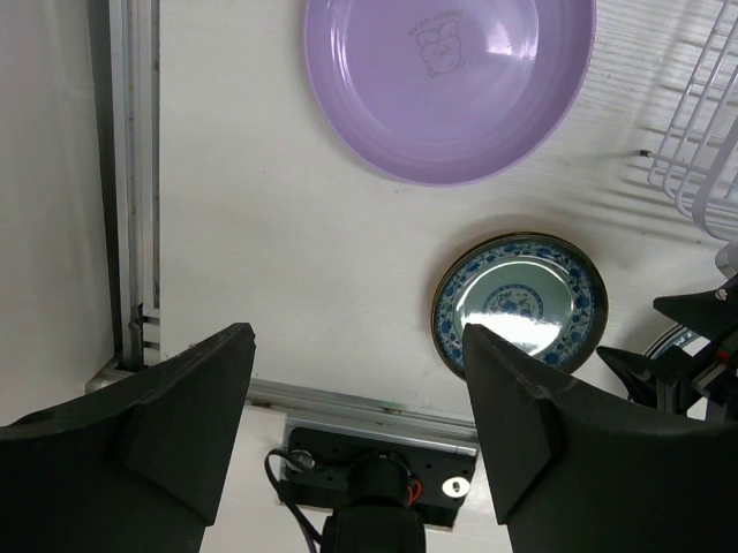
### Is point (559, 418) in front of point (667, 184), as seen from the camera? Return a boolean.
true

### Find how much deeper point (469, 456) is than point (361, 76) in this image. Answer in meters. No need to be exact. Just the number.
0.14

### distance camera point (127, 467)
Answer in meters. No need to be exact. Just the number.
0.08

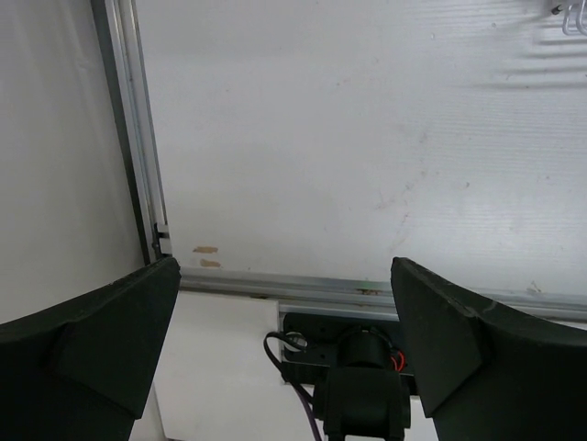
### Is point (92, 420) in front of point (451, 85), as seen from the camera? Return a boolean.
true

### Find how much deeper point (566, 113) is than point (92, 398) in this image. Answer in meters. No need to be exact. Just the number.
0.23

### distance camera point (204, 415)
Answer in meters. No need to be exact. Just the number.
0.53

